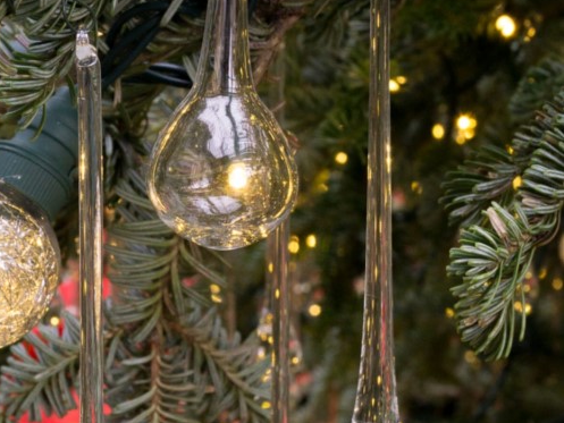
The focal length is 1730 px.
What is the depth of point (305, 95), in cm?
69.0
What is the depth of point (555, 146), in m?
0.45
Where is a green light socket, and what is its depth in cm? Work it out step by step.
Pixel: (41, 157)
Edges: (24, 193), (69, 91)
Apparent size = √((69 - 24)² + (193 - 91)²) = 111 px
Real size ≈ 3.1 cm
Depth = focal length × real size / apparent size = 1730 × 3.1 / 111 = 48.3 cm
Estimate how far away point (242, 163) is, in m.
0.40
